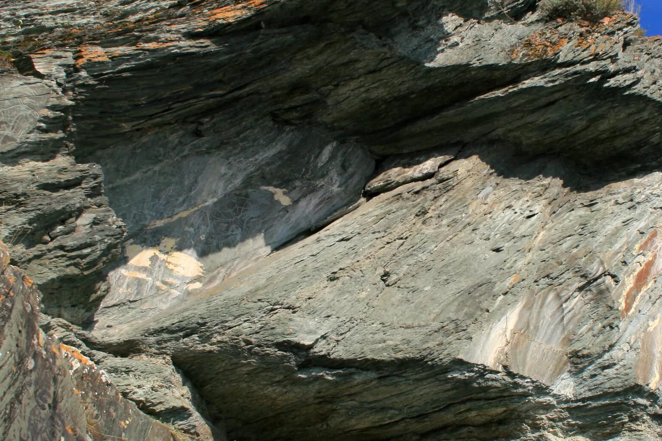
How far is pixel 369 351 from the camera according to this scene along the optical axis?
8.25 m

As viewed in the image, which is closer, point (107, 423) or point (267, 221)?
point (107, 423)

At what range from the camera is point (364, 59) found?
31.2ft

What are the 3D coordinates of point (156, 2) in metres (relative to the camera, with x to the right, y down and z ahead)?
(-1.78, -2.25, 9.58)

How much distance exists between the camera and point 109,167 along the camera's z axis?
30.9ft

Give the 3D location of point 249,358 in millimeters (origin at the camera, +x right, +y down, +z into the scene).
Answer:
(-727, 1258, 8377)

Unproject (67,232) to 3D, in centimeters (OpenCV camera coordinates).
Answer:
(-230, 10, 832)

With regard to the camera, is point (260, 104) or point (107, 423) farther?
point (260, 104)

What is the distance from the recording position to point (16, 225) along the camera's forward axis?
26.3 ft

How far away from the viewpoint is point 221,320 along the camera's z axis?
27.5ft

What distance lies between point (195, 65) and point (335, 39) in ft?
4.78

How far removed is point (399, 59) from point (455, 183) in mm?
1443

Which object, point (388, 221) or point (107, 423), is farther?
point (388, 221)

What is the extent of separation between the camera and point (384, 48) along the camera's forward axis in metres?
9.47

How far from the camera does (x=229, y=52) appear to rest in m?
9.20

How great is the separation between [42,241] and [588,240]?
5.14m

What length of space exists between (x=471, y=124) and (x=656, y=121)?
1976 millimetres

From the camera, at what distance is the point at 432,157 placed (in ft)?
32.4

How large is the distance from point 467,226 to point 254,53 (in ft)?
9.16

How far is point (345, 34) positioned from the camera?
31.1 feet

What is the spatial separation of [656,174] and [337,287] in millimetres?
3659
